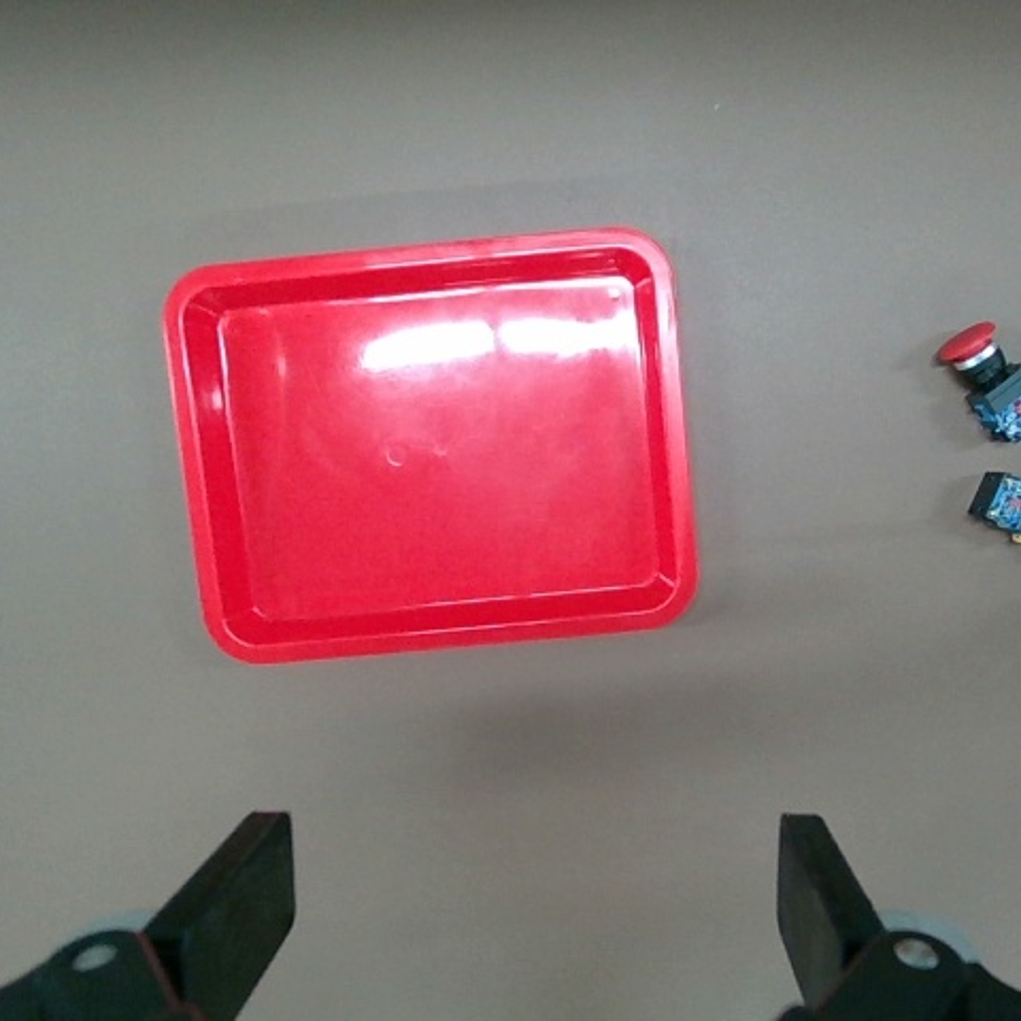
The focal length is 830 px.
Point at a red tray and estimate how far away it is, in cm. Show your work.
Position in the image: (201, 471)
Endpoints: (183, 469), (683, 423)
Apparent span = √((683 − 183)² + (469 − 423)²) = 502 px
Actual span ≈ 33.0 cm
Distance from the camera = focal length × actual span ÷ apparent span = 830 × 33.0 ÷ 502 = 54.6 cm
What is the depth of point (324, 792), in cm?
59.3
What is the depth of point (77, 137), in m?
0.547
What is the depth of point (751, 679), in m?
0.588
